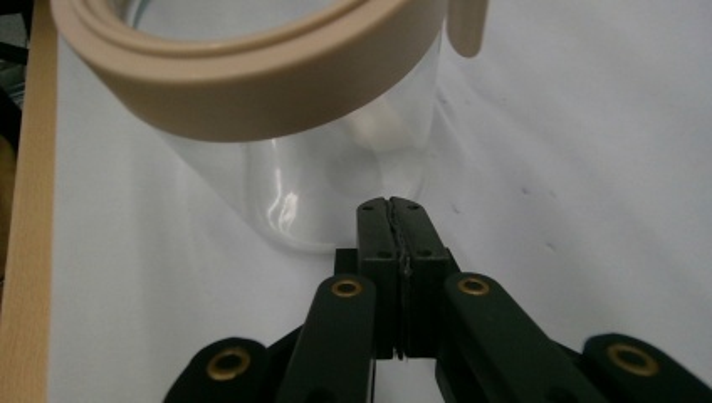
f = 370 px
From the lens, pixel x=573, y=269 is about 12.8cm away.
From the look of it, pixel x=608, y=175 is 14.1cm from the camera.
Pixel x=650, y=143 sits 14.4cm from the camera.
Measured from the camera, pixel x=627, y=245 is 12.9cm away.
Relative to the camera, pixel x=487, y=182 sits at a depth of 14.6cm.
The distance from the camera to pixel x=560, y=192 is 14.0cm.
Pixel x=664, y=140 sits 14.4cm from the camera.
